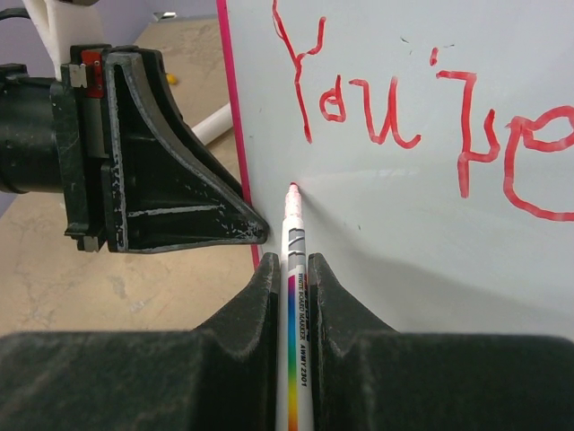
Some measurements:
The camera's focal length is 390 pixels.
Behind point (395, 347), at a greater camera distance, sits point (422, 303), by 0.14 m.
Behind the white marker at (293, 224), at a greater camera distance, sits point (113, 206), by 0.03 m.
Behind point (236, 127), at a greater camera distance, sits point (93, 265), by 0.24 m.
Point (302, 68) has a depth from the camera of 0.16 m.
